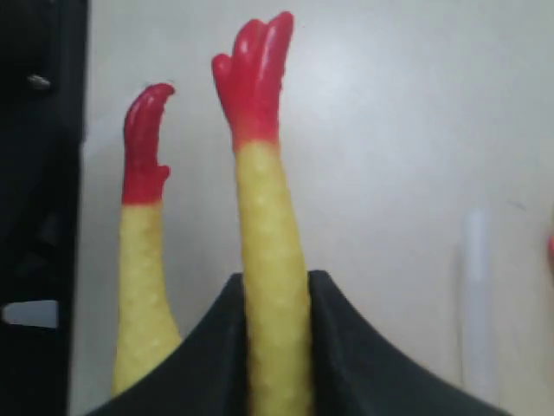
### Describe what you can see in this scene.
Two long, rubbery yellow things with red ends, resembling rubber chicken toys, are seen over a pale, shiny surface. Black gripper parts show at the bottom around the middle one, and a dark area runs down the left side. A thin pale stick-like item and a bit of something red are on the right.

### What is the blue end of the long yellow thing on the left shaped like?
The end is red, not blue; it's a curved hook shape.

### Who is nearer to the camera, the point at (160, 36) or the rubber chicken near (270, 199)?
rubber chicken near (270, 199)

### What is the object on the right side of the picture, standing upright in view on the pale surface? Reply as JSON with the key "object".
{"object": "thin, pale, straight stick-like item"}

